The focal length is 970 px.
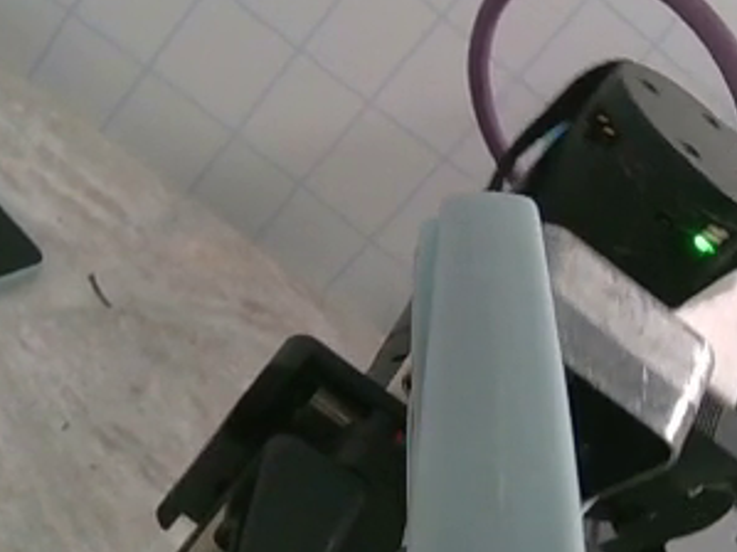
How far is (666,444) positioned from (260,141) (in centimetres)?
62.7

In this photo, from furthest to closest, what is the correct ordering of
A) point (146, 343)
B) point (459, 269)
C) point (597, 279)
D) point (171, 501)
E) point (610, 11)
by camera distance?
point (610, 11), point (146, 343), point (171, 501), point (597, 279), point (459, 269)

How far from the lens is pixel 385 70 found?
71.2 centimetres

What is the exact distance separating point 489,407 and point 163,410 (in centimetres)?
49.8

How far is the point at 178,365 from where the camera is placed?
586mm

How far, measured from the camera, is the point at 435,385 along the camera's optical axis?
80mm

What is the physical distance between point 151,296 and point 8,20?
0.275 meters

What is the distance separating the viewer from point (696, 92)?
681 millimetres

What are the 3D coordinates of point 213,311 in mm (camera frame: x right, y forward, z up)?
(-99, 641, -23)

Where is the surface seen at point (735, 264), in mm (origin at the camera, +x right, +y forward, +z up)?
(94, 239, 3)

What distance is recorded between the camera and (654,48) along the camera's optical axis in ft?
2.202

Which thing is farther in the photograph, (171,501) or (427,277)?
(171,501)

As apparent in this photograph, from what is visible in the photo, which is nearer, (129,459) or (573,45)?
(129,459)

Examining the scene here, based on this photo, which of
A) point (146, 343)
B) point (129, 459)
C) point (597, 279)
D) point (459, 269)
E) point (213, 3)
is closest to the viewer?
point (459, 269)

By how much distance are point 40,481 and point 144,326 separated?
0.443ft

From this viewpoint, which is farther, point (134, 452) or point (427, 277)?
point (134, 452)

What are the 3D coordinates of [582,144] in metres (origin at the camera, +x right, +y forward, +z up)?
(0.054, 0.240, 0.033)

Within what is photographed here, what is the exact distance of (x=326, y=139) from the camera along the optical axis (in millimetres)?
746

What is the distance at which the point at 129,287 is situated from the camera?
0.606m

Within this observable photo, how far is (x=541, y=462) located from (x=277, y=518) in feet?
0.387

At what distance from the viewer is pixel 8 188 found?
1.973ft

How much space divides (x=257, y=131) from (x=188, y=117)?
5.4cm

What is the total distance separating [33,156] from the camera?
0.635 meters
